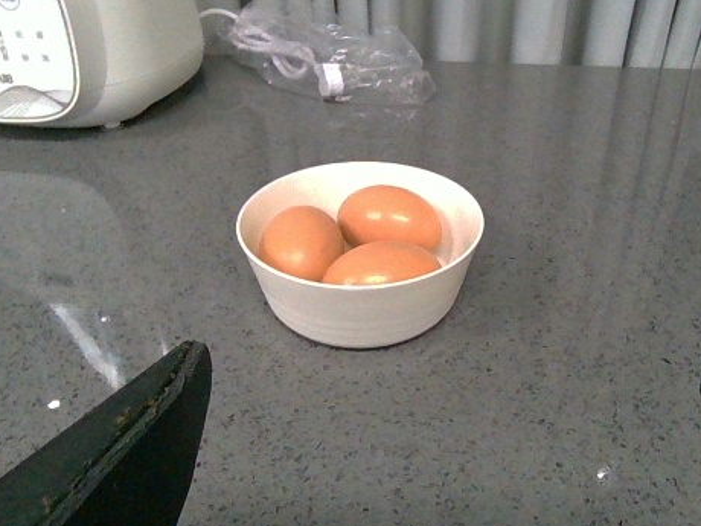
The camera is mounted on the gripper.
- you're the gripper. is the egg near (302, 241) less than 100 millimetres from your fingertips?
- Nope
- Forward gap along the gripper's pointing direction between gripper tips and the white bowl near (381, 316)? Report lengths in millimeters. No need to be exact. Write numbers in words.
- One hundred twenty-nine millimetres
- State whether the white bowl near (381, 316) appears left or right of the gripper.
- Left
